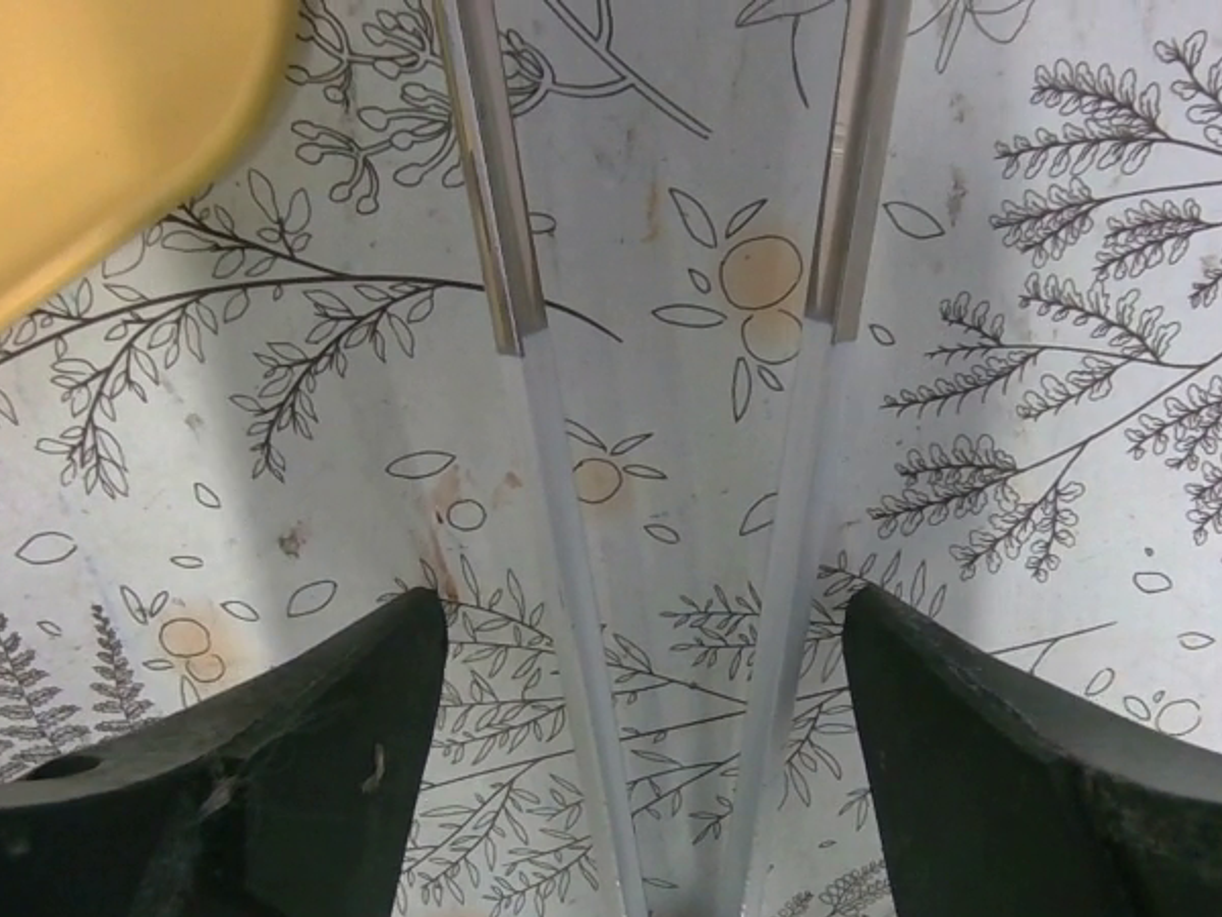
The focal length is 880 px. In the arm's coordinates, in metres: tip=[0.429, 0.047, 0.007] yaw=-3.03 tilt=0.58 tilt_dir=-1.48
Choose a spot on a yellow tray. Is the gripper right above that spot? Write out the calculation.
Yellow tray: pixel (1, 127)
Going straight down, the gripper lands at: (643, 598)
Error right in the image ≈ -0.092 m
Error up in the image ≈ 0.077 m
Image right, in the arm's axes = (cos(yaw), sin(yaw)) = (cos(-3.03), sin(-3.03)) = (-0.994, -0.111)
Image up, in the arm's axes = (-sin(yaw), cos(yaw)) = (0.111, -0.994)
Move = error right · image right + error up · image up = -0.092 · (-0.994, -0.111) + 0.077 · (0.111, -0.994) = (0.100, -0.066) m
Goal = tip + move = (0.429, 0.047) + (0.100, -0.066) = (0.529, -0.019) m
Length of the move = √(0.100² + (-0.066)²) = 0.120 m
Lined up (within 0.02 m)? 0.120 ≥ 0.02, so no
